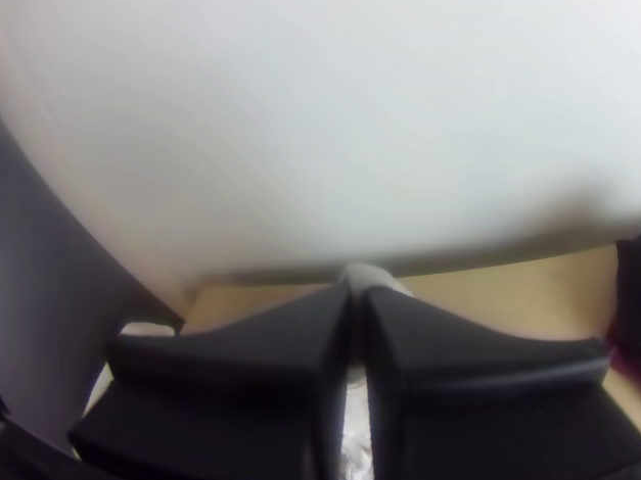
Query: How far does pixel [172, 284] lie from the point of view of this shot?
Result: About 144.8 centimeters.
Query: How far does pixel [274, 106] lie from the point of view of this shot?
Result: About 57.9 centimeters.
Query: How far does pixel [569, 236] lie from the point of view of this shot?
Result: About 59.2 centimeters.
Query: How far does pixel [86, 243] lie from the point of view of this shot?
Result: About 151.5 centimeters.
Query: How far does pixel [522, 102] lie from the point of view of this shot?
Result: About 42.9 centimeters.
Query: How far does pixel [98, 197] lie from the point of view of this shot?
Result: About 110.7 centimeters.
